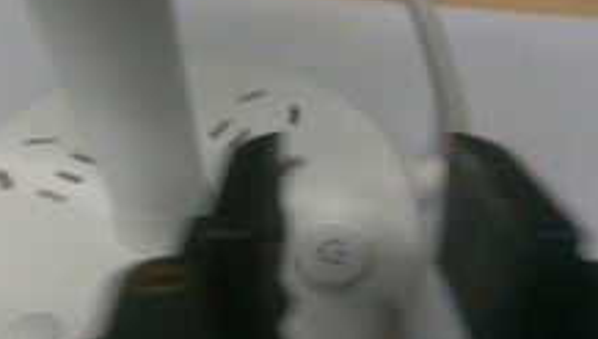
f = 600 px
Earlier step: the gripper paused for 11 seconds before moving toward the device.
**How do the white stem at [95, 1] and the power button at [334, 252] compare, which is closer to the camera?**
the white stem

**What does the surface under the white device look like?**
A plain, pale, flat surface

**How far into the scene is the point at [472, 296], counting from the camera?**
8.6 centimetres

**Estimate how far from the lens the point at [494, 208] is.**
8.0 centimetres

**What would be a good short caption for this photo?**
Gripper over a white device's power button

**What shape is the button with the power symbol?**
Round

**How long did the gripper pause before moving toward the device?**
11 seconds

